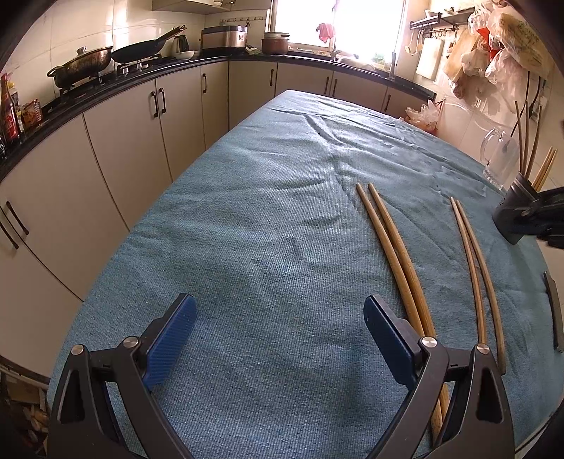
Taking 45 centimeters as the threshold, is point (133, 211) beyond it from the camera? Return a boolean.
true

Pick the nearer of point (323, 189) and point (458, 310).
point (458, 310)

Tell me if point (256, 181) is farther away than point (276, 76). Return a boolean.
false

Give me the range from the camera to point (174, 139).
95.8 centimeters

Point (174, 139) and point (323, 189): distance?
106.8 centimeters

